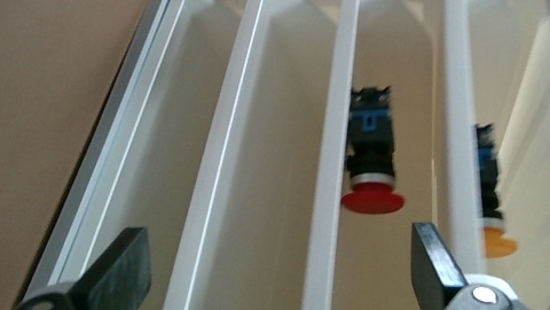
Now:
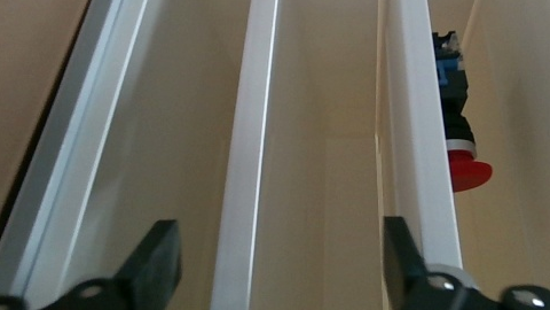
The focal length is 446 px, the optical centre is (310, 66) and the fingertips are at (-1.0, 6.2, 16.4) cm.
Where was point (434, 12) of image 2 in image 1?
[384, 68]
